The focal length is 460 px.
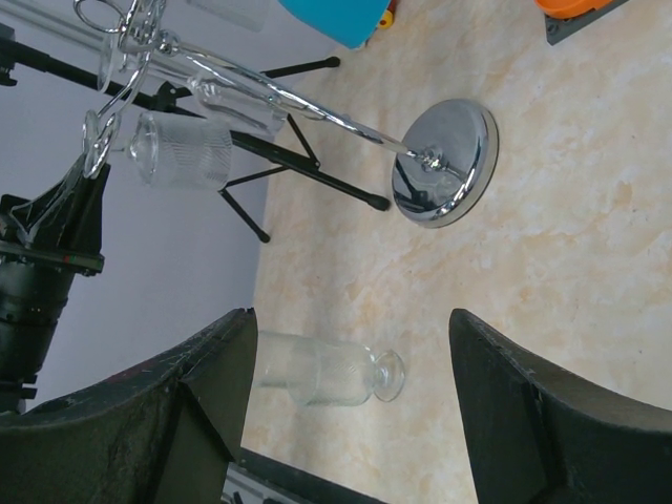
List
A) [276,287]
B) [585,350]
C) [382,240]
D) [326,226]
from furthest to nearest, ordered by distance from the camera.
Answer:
[276,287] > [326,226] > [382,240] > [585,350]

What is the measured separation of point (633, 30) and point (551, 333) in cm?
26.0

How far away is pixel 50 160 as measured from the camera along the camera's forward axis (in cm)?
77.7

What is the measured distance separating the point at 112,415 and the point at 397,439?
465mm

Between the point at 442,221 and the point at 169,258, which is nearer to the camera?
the point at 442,221

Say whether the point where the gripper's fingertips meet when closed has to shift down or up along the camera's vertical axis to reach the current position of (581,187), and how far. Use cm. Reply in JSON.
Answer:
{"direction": "up", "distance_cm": 7.6}

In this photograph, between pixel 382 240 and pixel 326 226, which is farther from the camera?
pixel 326 226

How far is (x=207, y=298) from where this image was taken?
88.3 centimetres

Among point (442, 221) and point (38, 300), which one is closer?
point (38, 300)

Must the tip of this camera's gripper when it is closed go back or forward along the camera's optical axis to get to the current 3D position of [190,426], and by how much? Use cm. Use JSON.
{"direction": "back", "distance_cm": 5.5}

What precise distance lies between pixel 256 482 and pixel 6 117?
70.7 cm

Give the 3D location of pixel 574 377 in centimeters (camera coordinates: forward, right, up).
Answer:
(8.7, 4.7, -2.5)

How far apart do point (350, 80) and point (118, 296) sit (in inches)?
21.18

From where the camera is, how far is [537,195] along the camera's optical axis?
40.5 centimetres

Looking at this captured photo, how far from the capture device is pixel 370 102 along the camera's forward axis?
0.682m

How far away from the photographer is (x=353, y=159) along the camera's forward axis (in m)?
0.689

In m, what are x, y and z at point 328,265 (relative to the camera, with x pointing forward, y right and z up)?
(0.680, -0.011, -0.020)

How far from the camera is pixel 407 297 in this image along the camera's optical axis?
521 mm

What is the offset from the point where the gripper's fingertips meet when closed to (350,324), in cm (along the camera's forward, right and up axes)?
(45.5, 1.5, -7.5)

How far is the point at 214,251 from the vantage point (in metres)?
0.907

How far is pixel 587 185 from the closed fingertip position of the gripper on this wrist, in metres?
0.309

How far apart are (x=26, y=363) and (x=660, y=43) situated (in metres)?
0.604

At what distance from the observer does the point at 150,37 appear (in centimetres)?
34.3

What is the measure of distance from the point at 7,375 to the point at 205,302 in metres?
0.464

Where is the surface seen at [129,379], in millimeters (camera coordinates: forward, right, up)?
(90, -40, -25)

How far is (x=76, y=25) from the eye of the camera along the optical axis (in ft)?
2.680

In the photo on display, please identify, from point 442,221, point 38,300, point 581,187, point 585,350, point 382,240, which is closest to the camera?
point 585,350
